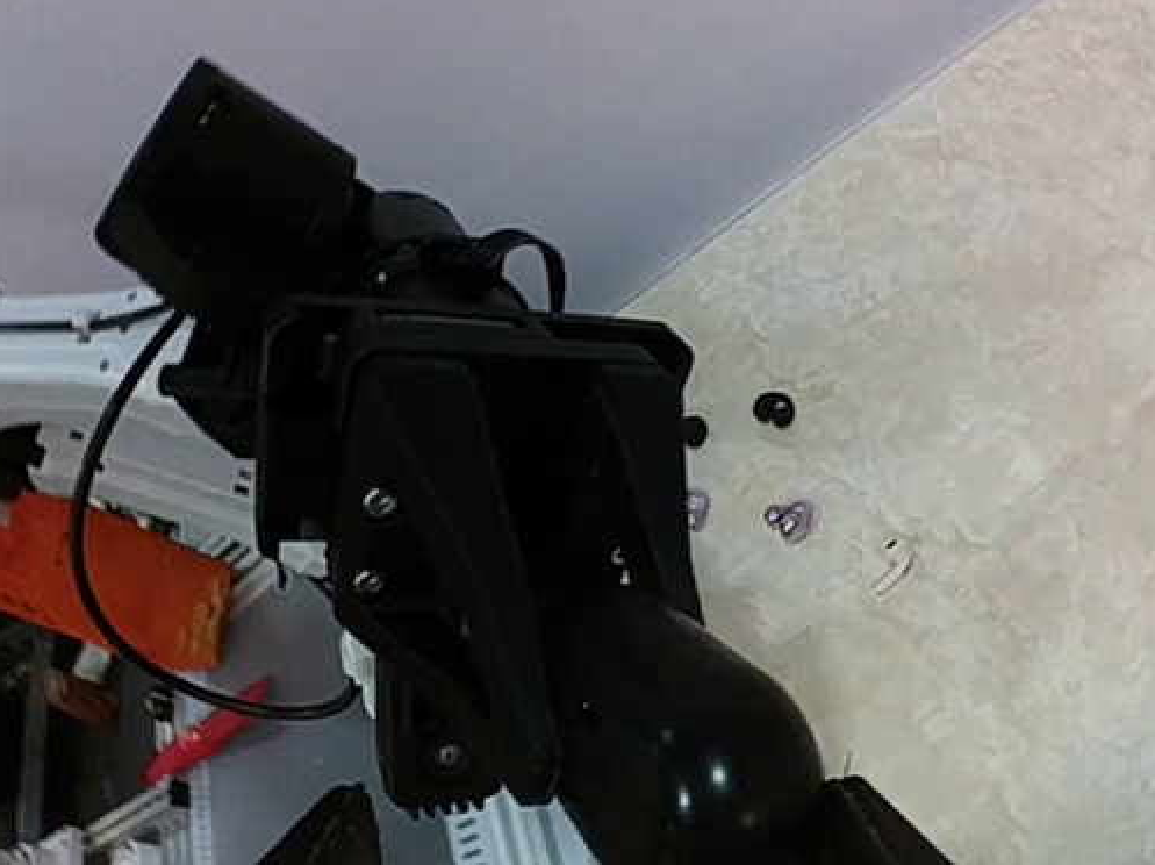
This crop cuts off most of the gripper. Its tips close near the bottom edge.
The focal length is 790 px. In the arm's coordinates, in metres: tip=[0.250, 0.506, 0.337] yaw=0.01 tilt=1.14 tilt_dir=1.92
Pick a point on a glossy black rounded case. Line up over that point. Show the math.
Glossy black rounded case: at (689, 794)
Going straight down, the gripper lands at: (610, 828)
Offset right in the image ≈ 0.015 m
Offset up in the image ≈ 0.002 m
Image right, in the arm's axes = (cos(yaw), sin(yaw)) = (cos(0.01), sin(0.01)) = (1.000, 0.010)
Image up, in the arm's axes = (-sin(yaw), cos(yaw)) = (-0.010, 1.000)
Move = offset right × image right + offset up × image up = 0.015 × (1.000, 0.010) + 0.002 × (-0.010, 1.000) = (0.015, 0.002) m
Target = tip + move = (0.250, 0.506) + (0.015, 0.002) = (0.265, 0.508) m
Length of the move = √(0.015² + 0.002²) = 0.015 m
Lined up to begin with (within 0.02 m)? 0.015 < 0.02, so yes
